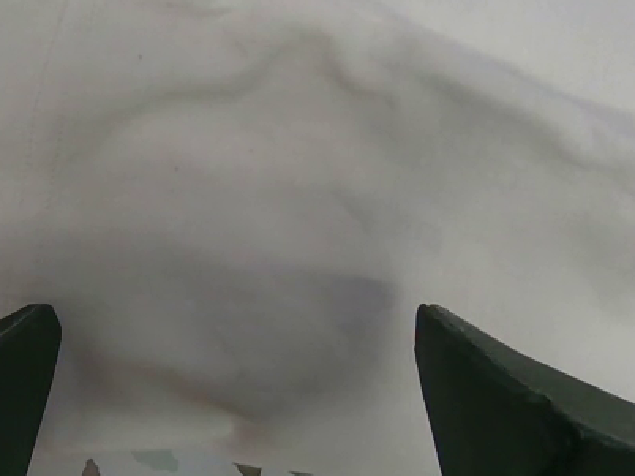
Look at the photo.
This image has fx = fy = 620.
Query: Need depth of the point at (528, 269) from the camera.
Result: 7 inches
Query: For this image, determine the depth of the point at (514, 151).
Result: 7 inches
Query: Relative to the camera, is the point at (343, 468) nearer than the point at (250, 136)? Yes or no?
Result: No
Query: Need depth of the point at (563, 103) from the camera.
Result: 7 inches
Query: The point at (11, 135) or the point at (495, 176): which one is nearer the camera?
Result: The point at (11, 135)
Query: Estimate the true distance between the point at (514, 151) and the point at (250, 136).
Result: 3 inches
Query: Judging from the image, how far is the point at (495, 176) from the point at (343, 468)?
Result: 4 inches
